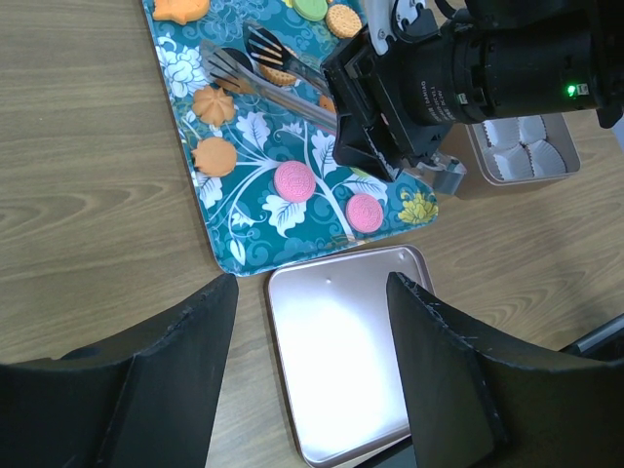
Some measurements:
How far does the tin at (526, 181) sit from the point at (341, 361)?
Just about 12.5 in.
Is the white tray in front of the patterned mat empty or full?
Empty
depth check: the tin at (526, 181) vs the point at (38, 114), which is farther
Looks like the tin at (526, 181).
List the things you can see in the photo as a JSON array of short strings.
["robot arm", "fork-like gripper tips", "teal floral mat", "cookie-like pieces", "empty white tray", "container with white contents", "black gripper fingers", "wooden surface"]
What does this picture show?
A robot arm with fork-like tips reaches over round and shaped cookie-like pieces on a teal floral mat, with an empty white tray and another container nearby on a wooden surface.
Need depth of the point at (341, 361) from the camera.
Looks like 14.6 in.
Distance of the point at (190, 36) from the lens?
Roughly 15.4 in from the viewpoint.
